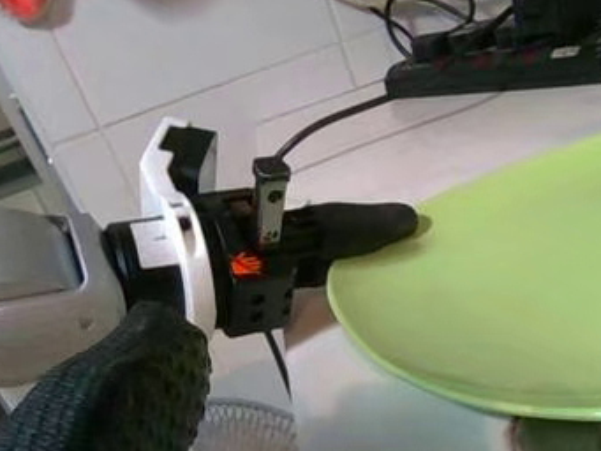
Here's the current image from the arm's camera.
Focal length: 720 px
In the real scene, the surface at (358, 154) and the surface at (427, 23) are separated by 275 millimetres, point to point.
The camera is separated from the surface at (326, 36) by 765 millimetres.
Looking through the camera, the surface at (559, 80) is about 529 millimetres away.
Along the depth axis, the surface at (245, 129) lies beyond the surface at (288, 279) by 492 millimetres.
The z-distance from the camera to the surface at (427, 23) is 771 millimetres.
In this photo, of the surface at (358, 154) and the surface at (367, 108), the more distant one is the surface at (367, 108).
